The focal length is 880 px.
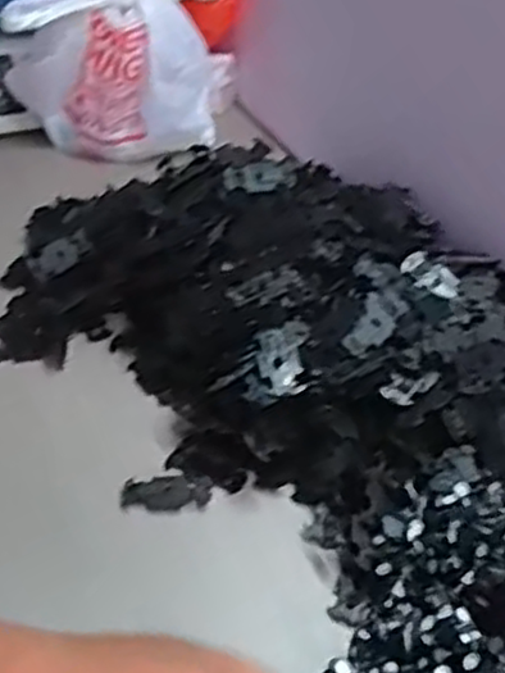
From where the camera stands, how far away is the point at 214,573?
645 mm

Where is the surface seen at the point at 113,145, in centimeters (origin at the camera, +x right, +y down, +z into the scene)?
(-17.2, -23.6, 108.8)

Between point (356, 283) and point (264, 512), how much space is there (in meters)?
0.207

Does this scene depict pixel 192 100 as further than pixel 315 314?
Yes

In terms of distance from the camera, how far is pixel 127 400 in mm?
745

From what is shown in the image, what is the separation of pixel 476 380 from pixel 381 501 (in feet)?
0.415

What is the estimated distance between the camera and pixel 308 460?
67.3 centimetres

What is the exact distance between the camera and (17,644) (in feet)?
1.277

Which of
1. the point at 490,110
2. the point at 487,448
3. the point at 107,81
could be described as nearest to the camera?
the point at 487,448

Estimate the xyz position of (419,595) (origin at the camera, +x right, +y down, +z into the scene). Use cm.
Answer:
(10.7, 16.6, 56.2)

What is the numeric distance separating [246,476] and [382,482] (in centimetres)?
10.9

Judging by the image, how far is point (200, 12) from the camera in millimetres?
1165

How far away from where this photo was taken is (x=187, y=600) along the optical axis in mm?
646

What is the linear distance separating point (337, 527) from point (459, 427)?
0.117m

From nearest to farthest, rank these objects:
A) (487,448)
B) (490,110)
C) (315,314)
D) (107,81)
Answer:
1. (487,448)
2. (315,314)
3. (107,81)
4. (490,110)

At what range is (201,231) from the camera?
79.3cm

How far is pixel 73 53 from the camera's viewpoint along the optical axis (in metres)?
1.040

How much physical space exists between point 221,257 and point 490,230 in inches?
32.69

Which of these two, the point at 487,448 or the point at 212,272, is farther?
the point at 212,272

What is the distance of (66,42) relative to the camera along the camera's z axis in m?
1.031

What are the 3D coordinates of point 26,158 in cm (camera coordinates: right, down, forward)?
(-28.8, -22.7, 112.3)

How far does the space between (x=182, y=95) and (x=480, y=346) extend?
1.785 feet

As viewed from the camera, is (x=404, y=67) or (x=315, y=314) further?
(x=404, y=67)
